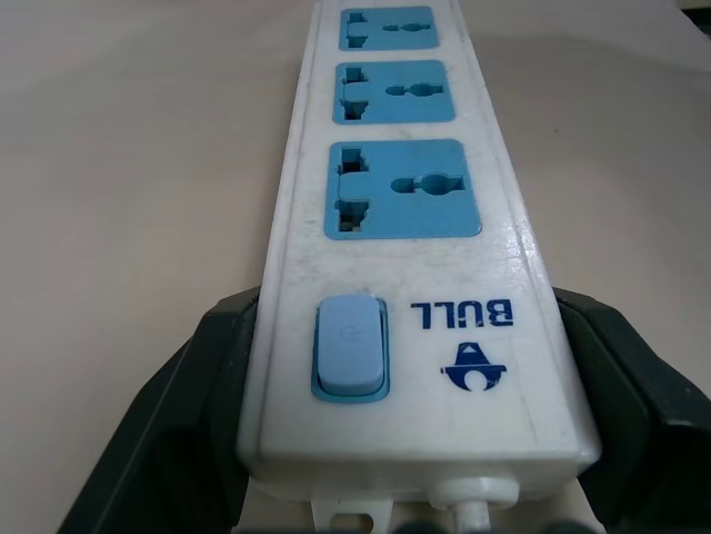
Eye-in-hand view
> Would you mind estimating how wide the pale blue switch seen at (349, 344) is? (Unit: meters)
My estimate is 0.011 meters.
